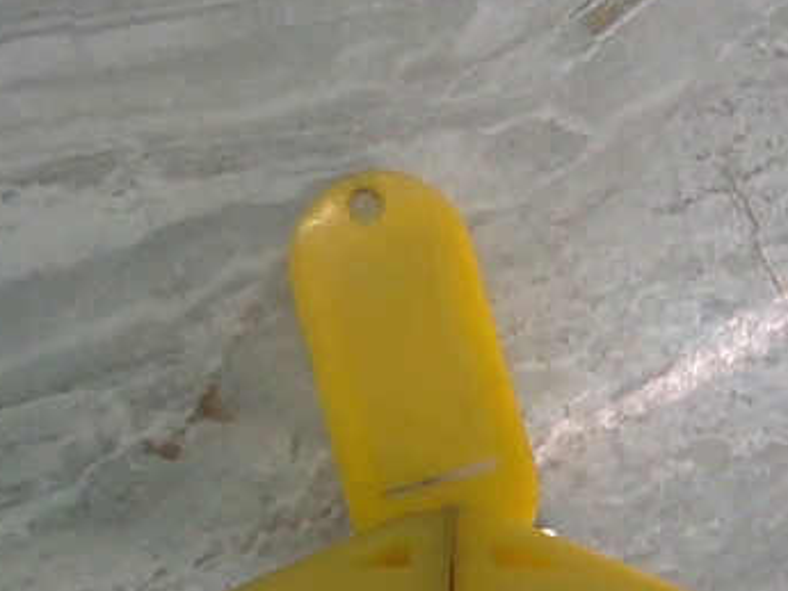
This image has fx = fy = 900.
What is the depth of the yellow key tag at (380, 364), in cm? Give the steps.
Real size: about 2.2 cm
Opposite edges: (317, 381), (493, 334)
Apparent size = sqrt((493 - 317)^2 + (381 - 334)^2) = 182 px
Distance = focal length * real size / apparent size = 900 * 2.2 / 182 = 10.9 cm
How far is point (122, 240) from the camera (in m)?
0.10
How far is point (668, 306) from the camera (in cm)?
11.6
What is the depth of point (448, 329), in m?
0.11
